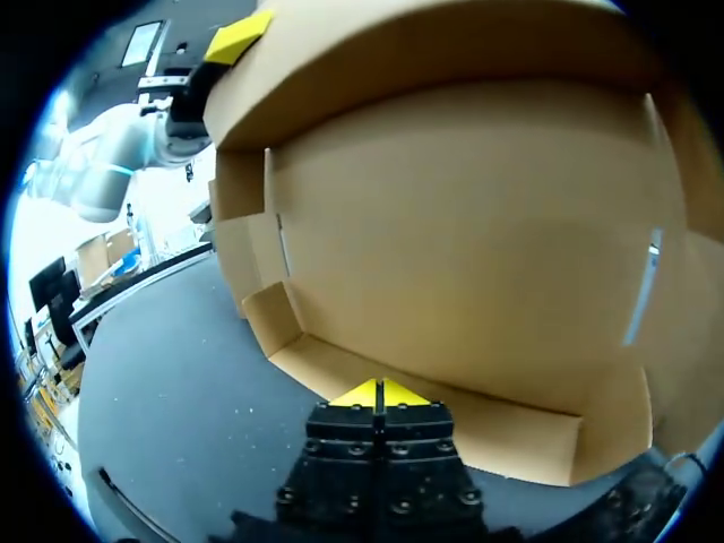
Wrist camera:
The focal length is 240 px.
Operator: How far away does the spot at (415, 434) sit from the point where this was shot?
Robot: It's roughly 67 millimeters from the lens.
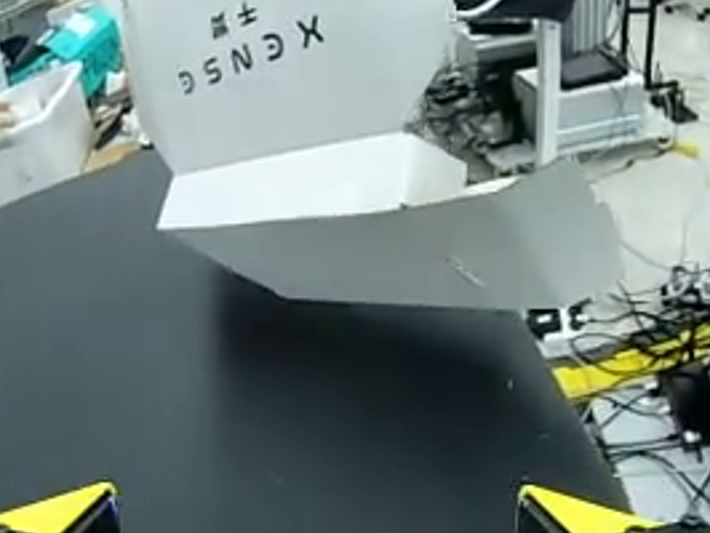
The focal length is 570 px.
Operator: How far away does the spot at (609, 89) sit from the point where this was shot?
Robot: It's roughly 1720 millimeters from the lens.
